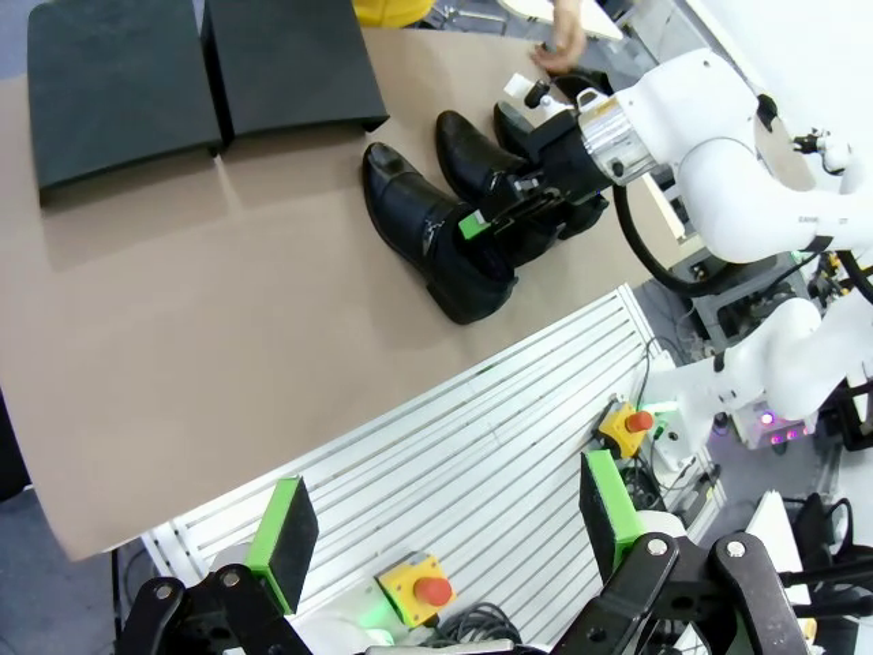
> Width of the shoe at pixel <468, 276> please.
3.8 inches
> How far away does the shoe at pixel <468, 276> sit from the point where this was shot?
22.8 inches
